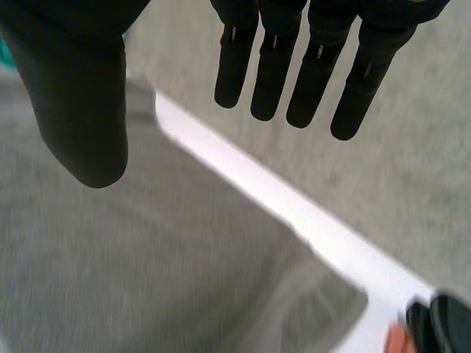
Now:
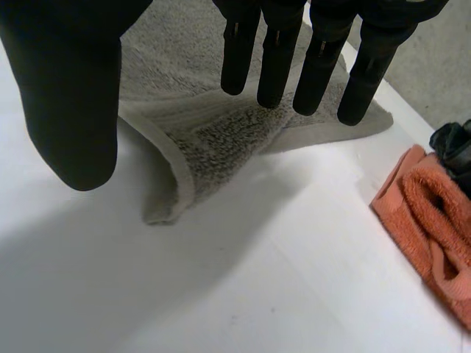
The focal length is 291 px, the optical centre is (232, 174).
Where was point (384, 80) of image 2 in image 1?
[351, 231]
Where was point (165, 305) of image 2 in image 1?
out of view
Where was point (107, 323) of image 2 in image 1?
out of view
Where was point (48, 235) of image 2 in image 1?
out of view
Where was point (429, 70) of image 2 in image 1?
[387, 220]
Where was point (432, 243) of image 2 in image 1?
out of view
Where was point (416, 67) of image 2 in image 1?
[375, 218]
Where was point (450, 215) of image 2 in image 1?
out of view
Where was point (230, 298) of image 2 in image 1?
out of view
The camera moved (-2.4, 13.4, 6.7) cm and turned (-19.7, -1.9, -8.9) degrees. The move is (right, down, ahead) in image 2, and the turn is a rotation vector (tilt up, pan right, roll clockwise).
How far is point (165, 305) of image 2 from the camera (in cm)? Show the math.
Same point in image 1: out of view, so can't triangulate
Estimated depth ≈ 11.9 cm
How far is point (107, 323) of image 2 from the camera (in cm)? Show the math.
Same point in image 1: out of view, so can't triangulate
Estimated depth ≈ 10.7 cm
